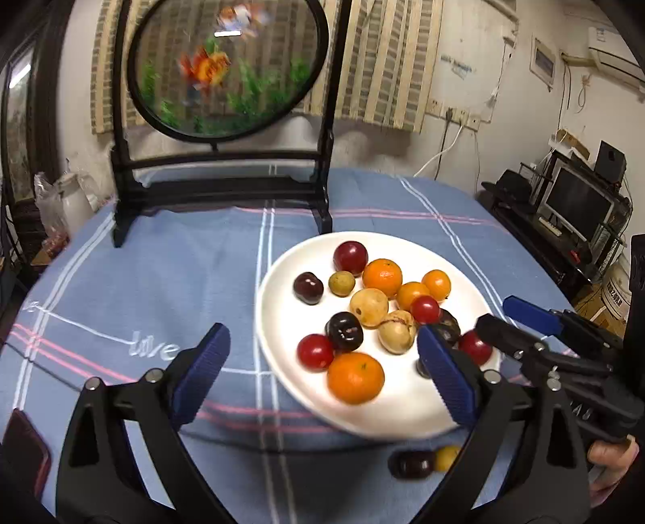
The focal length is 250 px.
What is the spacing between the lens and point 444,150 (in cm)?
101.7

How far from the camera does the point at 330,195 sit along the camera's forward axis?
46.2cm

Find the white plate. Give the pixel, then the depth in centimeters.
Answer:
(267,322), 20.4 centimeters

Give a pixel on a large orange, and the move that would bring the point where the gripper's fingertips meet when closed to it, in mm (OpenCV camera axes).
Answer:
(355, 377), offset (24, 53, 31)

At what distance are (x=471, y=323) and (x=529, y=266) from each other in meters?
0.270

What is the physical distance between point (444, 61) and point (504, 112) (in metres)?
0.456

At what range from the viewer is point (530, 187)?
87.1 cm

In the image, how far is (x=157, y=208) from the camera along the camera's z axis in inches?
14.44

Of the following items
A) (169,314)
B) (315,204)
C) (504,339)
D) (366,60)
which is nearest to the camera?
(504,339)

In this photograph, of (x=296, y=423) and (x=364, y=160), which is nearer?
(x=296, y=423)

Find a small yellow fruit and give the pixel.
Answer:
(447, 457)

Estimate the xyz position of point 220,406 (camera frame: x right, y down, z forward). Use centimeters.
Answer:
(-8.1, 12.1, 15.9)

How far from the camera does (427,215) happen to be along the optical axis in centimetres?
43.3

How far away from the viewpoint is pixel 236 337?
21.6cm

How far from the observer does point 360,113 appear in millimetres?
844

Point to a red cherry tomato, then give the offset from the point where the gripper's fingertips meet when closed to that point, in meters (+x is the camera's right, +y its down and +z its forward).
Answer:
(316, 352), offset (-0.005, 0.040, 0.050)

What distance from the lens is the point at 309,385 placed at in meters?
0.176

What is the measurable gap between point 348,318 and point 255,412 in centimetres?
10.8

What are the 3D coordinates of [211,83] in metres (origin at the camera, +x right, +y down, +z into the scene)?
(-0.157, -0.242, 0.260)

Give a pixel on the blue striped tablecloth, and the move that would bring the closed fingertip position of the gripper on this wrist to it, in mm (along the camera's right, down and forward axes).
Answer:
[160, 283], offset (-192, -2, 118)

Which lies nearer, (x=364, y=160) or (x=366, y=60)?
(x=366, y=60)

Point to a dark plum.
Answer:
(410, 463)

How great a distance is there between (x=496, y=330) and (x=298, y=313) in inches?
7.03
